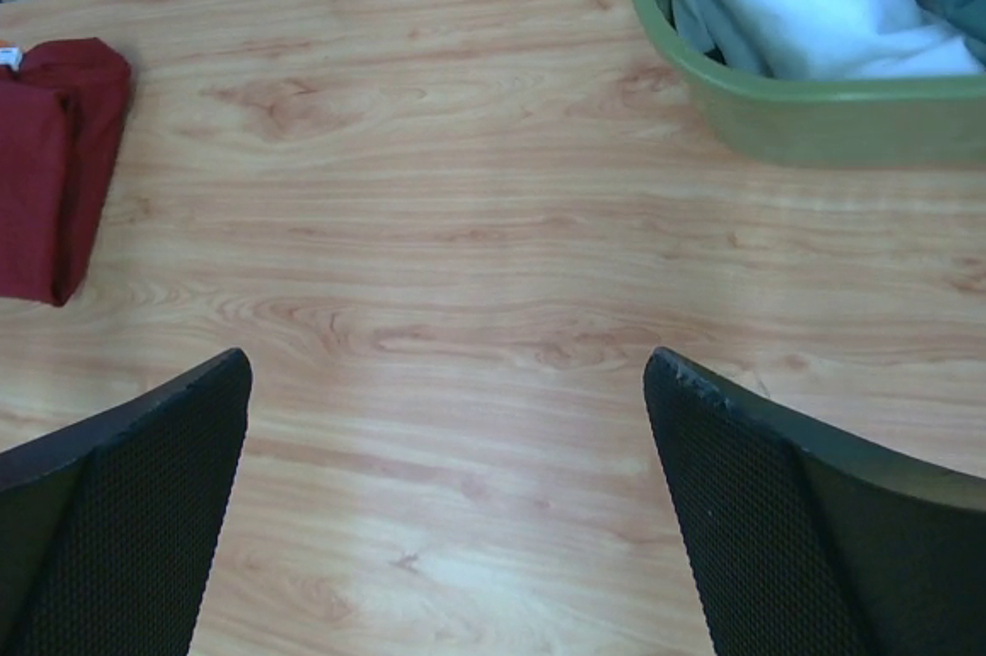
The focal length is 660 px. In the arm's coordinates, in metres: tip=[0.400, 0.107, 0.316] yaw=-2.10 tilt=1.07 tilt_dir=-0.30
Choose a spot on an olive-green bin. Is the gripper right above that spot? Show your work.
Olive-green bin: pixel (912, 121)
Going straight down, the gripper lands at: (631, 381)
Error right in the picture ≈ 0.138 m
Error up in the picture ≈ 0.105 m
Picture right, in the arm's axes = (cos(yaw), sin(yaw)) = (cos(-2.10), sin(-2.10)) = (-0.505, -0.863)
Picture up, in the arm's axes = (-sin(yaw), cos(yaw)) = (0.863, -0.505)
Move = error right × picture right + error up × picture up = 0.138 × (-0.505, -0.863) + 0.105 × (0.863, -0.505) = (0.021, -0.172) m
New position = tip + move = (0.400, 0.107) + (0.021, -0.172) = (0.421, -0.065) m
Distance to move = √(0.021² + (-0.172)²) = 0.173 m
Lined up (within 0.02 m)? 0.173 ≥ 0.02, so no
